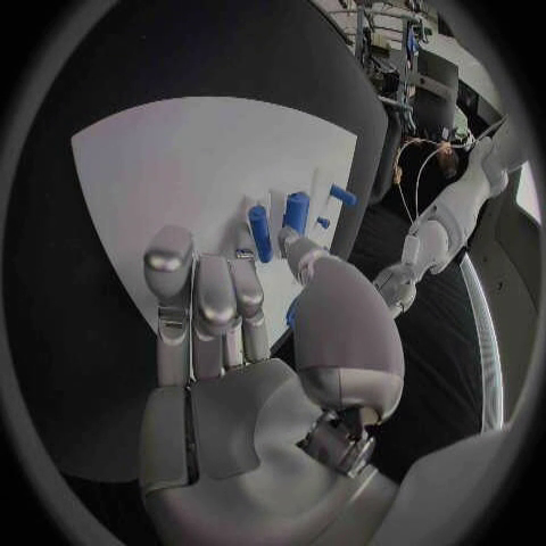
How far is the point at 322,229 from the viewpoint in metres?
0.28

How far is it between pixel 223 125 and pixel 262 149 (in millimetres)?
41

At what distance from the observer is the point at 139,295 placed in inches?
3.65

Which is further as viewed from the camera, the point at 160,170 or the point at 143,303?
the point at 143,303

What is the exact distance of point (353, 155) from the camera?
0.832 ft

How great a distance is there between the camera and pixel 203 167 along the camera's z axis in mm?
93

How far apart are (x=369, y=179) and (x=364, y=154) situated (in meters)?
0.16

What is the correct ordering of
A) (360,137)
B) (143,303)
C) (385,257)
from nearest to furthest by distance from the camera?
1. (143,303)
2. (360,137)
3. (385,257)

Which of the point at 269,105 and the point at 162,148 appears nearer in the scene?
the point at 162,148

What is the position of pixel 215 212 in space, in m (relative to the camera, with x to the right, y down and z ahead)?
(-0.043, -0.040, 0.117)

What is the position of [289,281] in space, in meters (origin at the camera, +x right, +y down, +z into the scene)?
(0.038, 0.013, 0.272)

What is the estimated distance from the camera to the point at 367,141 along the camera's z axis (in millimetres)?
293

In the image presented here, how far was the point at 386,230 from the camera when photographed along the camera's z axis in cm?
167.0

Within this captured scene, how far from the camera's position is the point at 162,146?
67mm

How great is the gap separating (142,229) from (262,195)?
10.8cm

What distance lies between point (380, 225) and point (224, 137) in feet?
7.60

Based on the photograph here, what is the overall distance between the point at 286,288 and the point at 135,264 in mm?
229

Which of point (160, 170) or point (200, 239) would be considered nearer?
point (160, 170)

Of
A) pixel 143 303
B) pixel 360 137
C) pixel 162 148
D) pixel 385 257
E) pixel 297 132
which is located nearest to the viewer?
pixel 162 148

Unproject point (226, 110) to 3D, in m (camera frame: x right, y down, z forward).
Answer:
(-0.030, -0.093, 0.083)

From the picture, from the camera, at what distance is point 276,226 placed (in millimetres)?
164

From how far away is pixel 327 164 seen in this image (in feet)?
0.64
